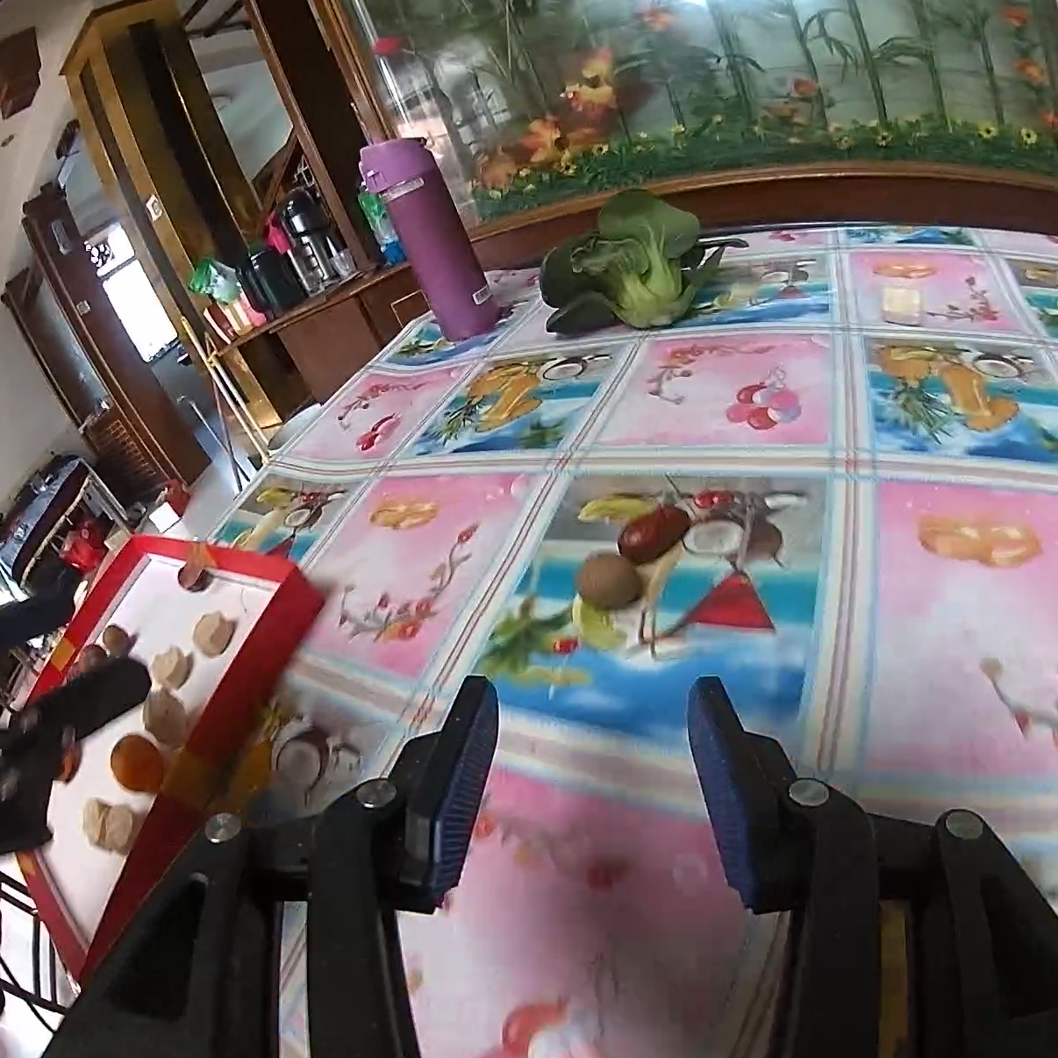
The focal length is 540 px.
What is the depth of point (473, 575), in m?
0.244
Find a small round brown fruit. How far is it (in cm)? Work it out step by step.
Pixel: (610, 583)
Opposite edges: (575, 581), (641, 581)
Size in pixels = 641 − 575 = 66 px
Physical size ≈ 2.5 cm
Distance = focal length × physical size ÷ size in pixels = 540 × 2.5 ÷ 66 = 20.5 cm
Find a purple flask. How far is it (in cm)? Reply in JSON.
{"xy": [401, 172], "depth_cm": 37.6}
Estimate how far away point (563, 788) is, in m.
0.159
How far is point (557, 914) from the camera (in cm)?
12.9
